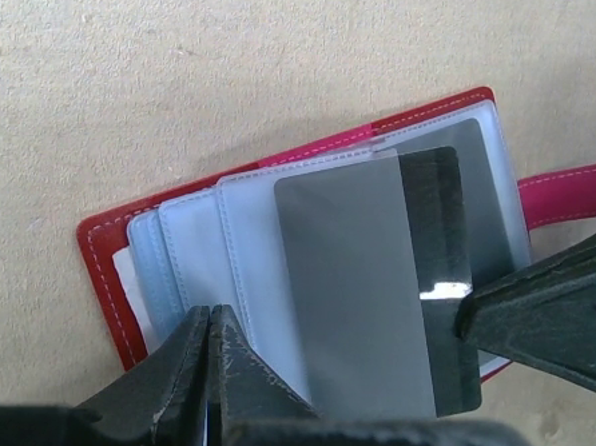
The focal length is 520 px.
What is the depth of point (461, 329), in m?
0.156
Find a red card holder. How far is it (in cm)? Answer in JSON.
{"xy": [580, 192], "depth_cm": 19.8}
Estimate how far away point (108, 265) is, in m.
0.145
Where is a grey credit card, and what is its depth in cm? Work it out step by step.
Position in the image: (374, 229)
Opposite edges: (294, 303), (469, 277)
Span in pixels = sqrt((469 - 294)^2 + (303 - 277)^2) = 177 px
Actual span ≈ 5.4 cm
Depth = focal length * actual span / span in pixels = 520 * 5.4 / 177 = 15.9 cm
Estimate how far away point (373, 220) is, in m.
0.153
